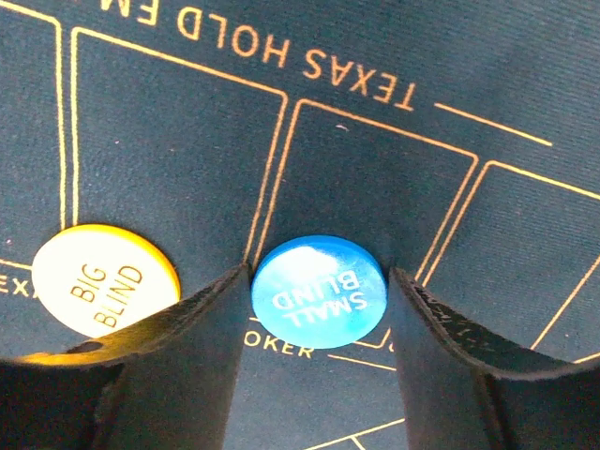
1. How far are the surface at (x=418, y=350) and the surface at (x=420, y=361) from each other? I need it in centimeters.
0.4 cm
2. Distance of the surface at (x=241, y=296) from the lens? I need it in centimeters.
13.2 cm
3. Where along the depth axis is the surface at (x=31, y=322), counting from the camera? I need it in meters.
0.170 m
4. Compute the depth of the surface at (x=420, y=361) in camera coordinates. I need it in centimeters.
8.7 cm
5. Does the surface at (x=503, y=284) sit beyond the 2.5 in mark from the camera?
yep
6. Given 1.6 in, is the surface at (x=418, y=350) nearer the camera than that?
nope
